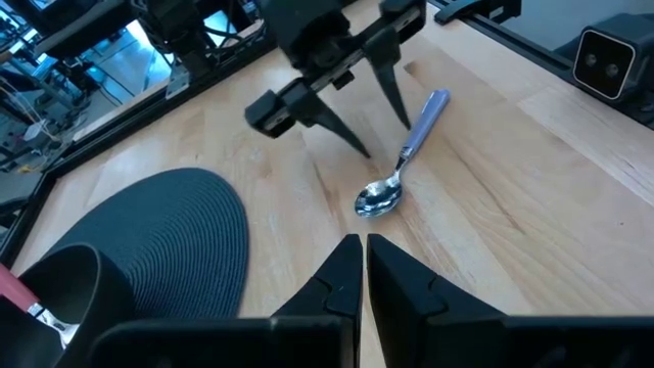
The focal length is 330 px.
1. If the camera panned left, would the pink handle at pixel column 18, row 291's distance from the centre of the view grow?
no
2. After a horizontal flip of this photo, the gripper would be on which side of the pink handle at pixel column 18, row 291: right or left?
left
